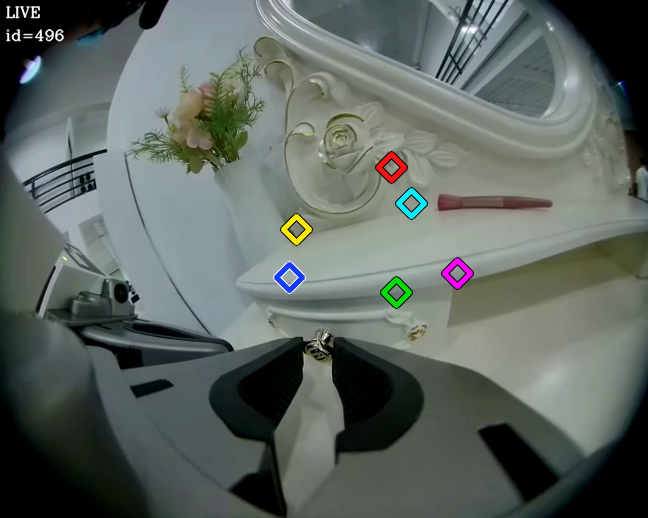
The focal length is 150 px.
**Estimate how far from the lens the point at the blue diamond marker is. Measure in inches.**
It's 4.3 inches away.

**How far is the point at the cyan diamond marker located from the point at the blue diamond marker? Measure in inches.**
It's about 6.3 inches.

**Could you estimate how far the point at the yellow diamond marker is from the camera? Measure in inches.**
It's 9.3 inches away.

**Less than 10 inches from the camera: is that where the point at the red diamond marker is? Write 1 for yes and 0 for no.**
1

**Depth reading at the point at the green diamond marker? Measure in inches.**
3.0 inches from the camera.

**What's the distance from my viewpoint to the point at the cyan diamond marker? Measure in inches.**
Estimated at 6.2 inches.

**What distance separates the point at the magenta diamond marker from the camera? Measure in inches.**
I'd say 2.3 inches.

